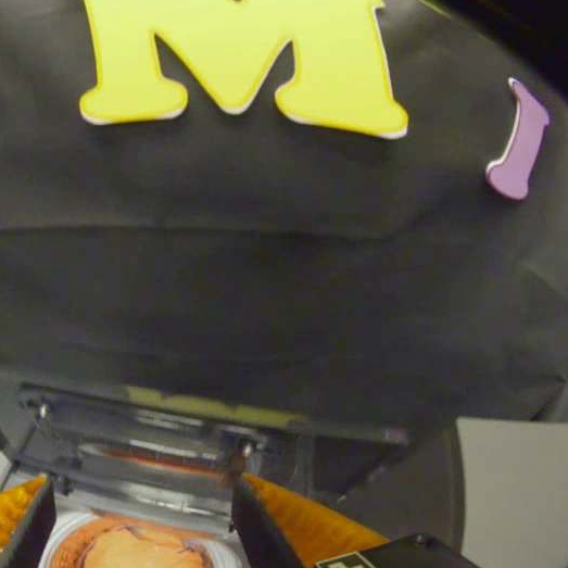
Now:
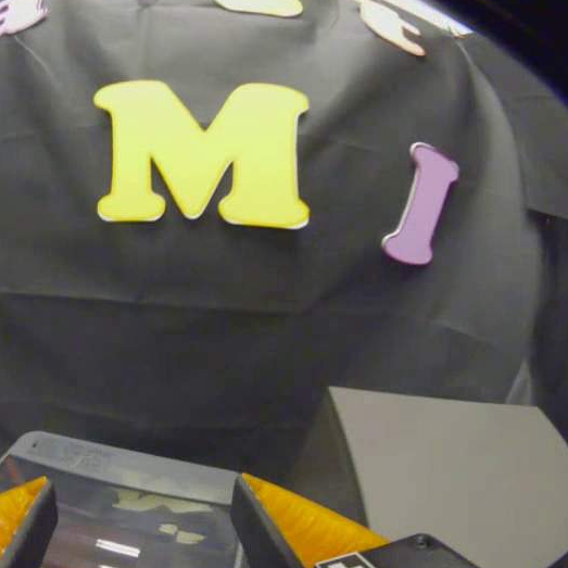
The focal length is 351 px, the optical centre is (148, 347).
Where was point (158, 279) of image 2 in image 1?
[183, 193]
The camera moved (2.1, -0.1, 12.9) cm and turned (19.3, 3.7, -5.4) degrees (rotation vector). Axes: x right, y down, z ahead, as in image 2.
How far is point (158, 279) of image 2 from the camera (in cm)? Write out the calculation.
Same point in image 1: (183, 193)
Lens distortion: too large to triangulate
Estimated depth ~ 31.4 cm
